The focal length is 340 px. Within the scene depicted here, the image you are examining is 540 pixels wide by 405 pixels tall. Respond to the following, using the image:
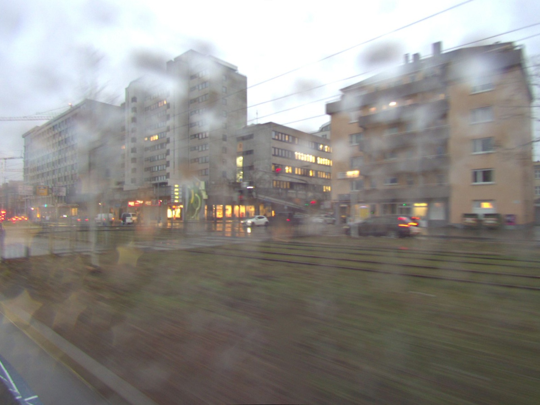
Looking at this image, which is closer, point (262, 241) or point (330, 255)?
point (330, 255)

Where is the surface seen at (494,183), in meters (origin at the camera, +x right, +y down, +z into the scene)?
(20.05, -1.66, 30.02)

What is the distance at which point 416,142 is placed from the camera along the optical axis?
34452 millimetres

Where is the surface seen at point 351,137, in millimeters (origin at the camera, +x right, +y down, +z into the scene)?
(9972, -7757, 41306)

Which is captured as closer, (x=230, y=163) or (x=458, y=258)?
(x=458, y=258)

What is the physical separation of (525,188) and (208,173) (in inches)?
2429

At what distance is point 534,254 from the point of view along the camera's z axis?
11519 mm

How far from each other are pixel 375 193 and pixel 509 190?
1215 centimetres

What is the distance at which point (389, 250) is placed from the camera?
13.5 metres

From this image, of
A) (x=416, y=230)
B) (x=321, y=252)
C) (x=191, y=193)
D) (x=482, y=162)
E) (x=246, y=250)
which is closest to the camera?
(x=321, y=252)

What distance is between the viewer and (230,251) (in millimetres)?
14123

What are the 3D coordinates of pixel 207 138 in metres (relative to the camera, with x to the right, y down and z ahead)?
(-14.10, -13.90, 75.62)

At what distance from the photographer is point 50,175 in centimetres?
6846

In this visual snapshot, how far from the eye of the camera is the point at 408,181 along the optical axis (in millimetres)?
36438

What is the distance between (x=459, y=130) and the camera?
31856mm

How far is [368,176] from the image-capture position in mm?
38774

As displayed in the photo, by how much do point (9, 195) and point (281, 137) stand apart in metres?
54.9

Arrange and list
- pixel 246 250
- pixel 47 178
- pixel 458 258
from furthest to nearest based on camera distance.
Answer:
pixel 47 178 > pixel 246 250 > pixel 458 258

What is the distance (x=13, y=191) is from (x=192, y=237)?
60.2m

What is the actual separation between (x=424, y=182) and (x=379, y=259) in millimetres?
27556

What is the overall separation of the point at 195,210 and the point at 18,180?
36871 millimetres

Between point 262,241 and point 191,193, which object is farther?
point 191,193

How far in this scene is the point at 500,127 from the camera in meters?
29.8
